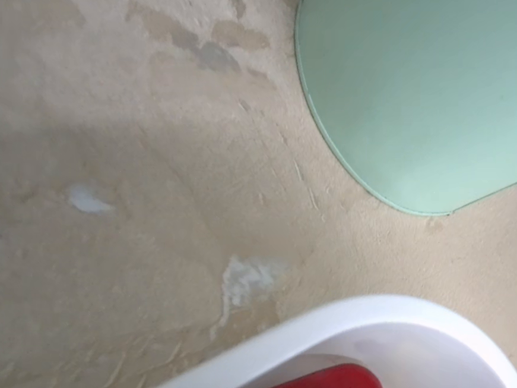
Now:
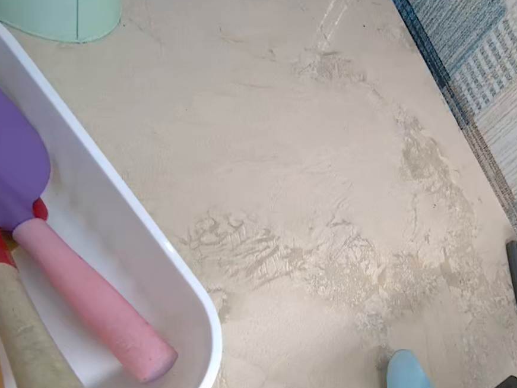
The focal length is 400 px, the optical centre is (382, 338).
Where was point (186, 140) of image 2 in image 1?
out of view
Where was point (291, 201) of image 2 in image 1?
out of view
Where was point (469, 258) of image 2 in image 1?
out of view
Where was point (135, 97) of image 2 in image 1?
[504, 299]
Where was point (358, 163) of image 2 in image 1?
out of view
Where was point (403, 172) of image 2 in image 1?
out of view
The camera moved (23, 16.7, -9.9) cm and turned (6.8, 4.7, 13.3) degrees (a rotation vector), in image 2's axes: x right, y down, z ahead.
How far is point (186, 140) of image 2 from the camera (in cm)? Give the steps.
Same point in image 1: out of view, so can't triangulate
Depth by eye: about 31.9 cm
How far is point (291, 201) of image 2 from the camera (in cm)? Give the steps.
Same point in image 1: out of view, so can't triangulate
Depth by eye: about 36.2 cm
